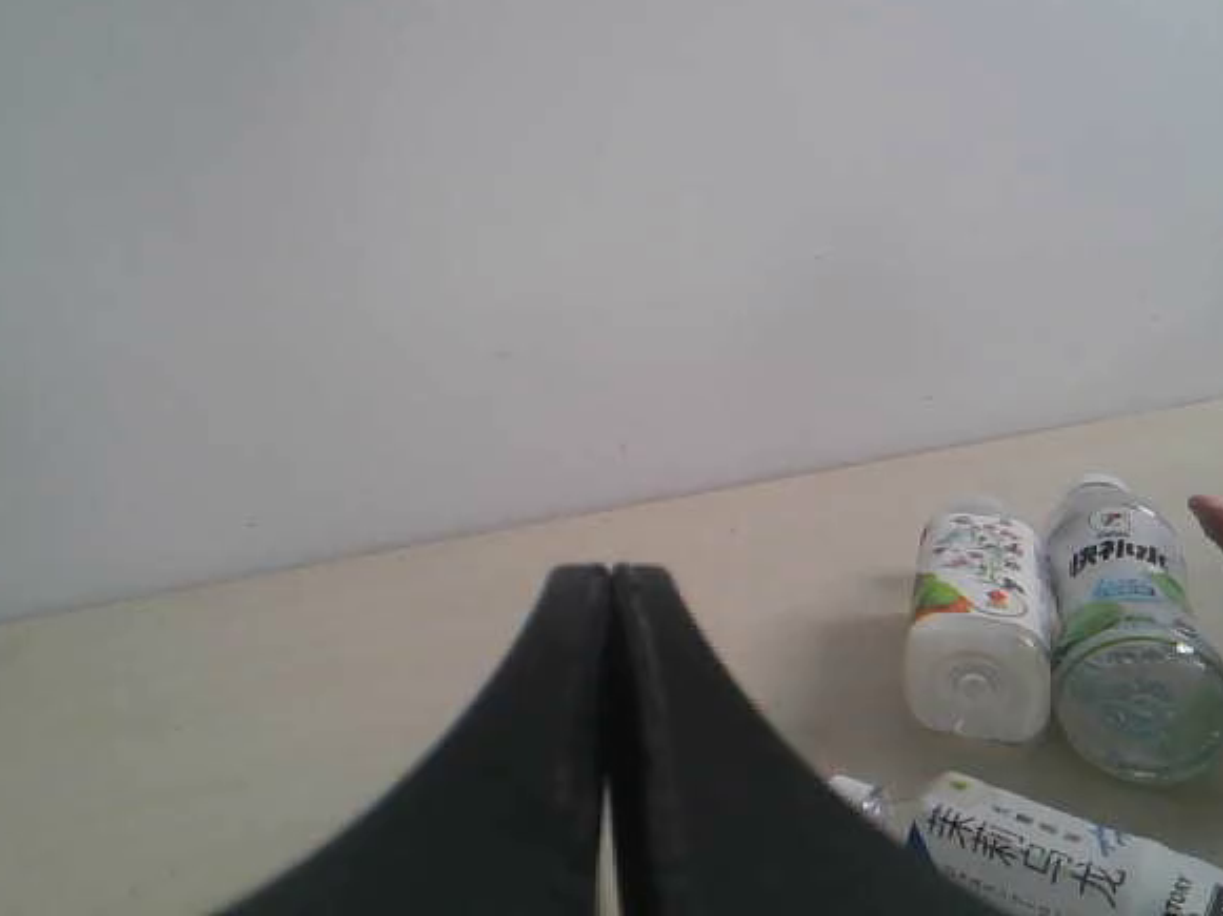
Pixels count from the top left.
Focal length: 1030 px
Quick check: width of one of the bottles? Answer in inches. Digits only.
2.3
